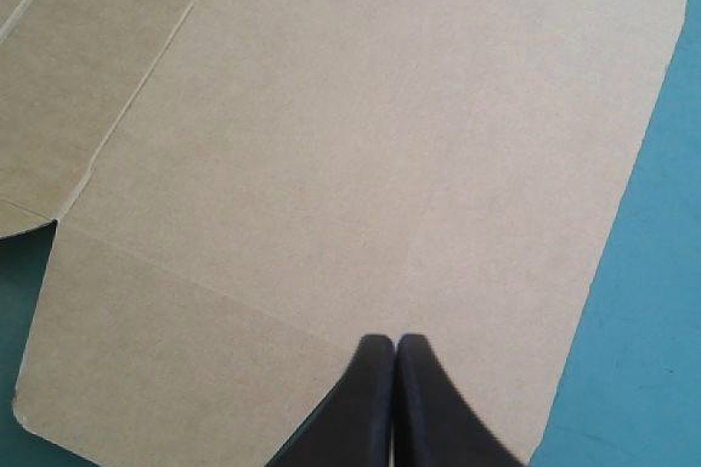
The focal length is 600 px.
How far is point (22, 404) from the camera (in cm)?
30.5
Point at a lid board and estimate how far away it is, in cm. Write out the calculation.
Location: (365, 140)
Endpoints: (119, 124), (588, 284)
Span in the image = sqrt((588 - 119)^2 + (284 - 124)^2) = 496 px
Actual span ≈ 28.2 cm
Distance = focal length * actual span / span in the image = 600 * 28.2 / 496 = 34.1 cm
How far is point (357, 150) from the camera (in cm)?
35.2
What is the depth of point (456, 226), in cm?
34.1
